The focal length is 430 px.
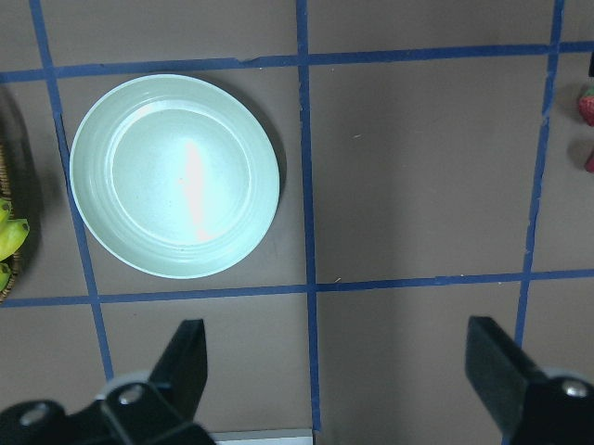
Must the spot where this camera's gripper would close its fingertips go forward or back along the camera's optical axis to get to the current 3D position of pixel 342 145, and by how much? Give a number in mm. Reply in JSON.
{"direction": "forward", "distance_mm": 273}

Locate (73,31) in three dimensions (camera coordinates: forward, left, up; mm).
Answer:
(394, 210, 173)

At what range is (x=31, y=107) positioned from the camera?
412 millimetres

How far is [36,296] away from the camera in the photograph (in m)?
0.470

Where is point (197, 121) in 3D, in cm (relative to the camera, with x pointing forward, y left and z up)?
(41.4, 10.2, 9.5)

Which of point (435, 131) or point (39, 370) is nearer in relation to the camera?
point (435, 131)

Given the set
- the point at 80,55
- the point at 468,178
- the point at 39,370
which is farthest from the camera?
the point at 39,370

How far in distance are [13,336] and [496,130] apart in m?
0.563

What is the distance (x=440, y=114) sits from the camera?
42.5cm

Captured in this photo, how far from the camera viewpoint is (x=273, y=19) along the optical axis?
0.396 m

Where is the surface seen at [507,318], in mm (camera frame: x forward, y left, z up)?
(496, -232, -111)

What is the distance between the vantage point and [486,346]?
0.128 m

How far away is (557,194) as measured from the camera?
454 mm

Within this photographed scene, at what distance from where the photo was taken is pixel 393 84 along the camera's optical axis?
41.6 cm

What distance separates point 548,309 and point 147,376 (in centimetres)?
50.1

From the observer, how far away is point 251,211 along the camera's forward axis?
1.430ft

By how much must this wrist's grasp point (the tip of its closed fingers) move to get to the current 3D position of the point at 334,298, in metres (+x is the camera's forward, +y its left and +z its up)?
(0.323, -0.022, -0.048)

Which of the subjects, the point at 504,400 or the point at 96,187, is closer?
the point at 504,400

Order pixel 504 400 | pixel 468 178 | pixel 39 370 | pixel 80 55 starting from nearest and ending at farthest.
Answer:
1. pixel 504 400
2. pixel 80 55
3. pixel 468 178
4. pixel 39 370

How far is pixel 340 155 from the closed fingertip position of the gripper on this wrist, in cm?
29.6

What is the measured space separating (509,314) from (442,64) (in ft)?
0.944

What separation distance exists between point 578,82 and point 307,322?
14.49 inches

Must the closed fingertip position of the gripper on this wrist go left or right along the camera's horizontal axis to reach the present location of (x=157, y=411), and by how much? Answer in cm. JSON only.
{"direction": "left", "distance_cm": 4.3}

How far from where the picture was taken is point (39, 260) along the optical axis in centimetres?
45.8

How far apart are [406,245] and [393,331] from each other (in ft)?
0.346

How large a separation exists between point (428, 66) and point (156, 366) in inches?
15.11
